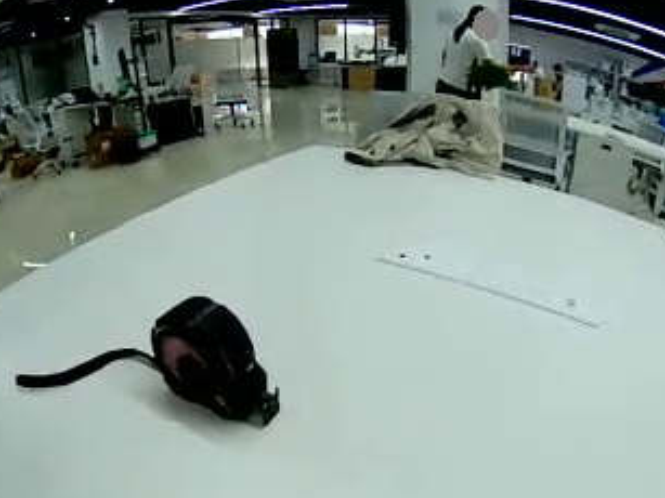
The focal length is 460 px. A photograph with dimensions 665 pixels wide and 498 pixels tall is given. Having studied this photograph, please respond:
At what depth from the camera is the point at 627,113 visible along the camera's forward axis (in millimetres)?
4449

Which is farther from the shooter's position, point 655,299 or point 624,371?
point 655,299

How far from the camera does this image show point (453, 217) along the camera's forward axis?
0.77 m

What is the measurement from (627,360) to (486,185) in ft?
1.98

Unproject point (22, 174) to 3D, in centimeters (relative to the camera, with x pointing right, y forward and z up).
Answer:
(-337.1, 429.8, 105.6)

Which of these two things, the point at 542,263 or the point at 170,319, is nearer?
the point at 170,319

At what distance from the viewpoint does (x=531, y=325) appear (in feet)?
1.57

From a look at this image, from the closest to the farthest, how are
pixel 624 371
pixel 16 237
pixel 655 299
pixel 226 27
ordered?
pixel 624 371, pixel 655 299, pixel 16 237, pixel 226 27

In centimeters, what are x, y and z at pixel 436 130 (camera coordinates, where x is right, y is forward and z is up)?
(27.3, 116.4, 31.8)

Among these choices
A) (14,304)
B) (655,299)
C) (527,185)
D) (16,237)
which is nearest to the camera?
(14,304)

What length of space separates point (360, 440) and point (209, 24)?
6633 mm

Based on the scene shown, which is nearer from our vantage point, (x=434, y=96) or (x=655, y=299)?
(x=655, y=299)

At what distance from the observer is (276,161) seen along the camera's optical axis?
110.6cm

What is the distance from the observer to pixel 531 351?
43.6cm

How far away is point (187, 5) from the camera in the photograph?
586.6 centimetres

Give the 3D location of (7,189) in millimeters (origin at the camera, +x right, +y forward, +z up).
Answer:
(-3424, 4081, 870)

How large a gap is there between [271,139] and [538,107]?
285.1 centimetres

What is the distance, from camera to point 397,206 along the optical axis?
80.6cm

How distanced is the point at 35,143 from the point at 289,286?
5320mm

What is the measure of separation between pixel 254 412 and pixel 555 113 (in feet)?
9.98

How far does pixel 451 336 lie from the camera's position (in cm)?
45.2

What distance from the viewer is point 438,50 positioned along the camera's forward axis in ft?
17.54

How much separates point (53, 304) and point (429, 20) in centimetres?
587.0
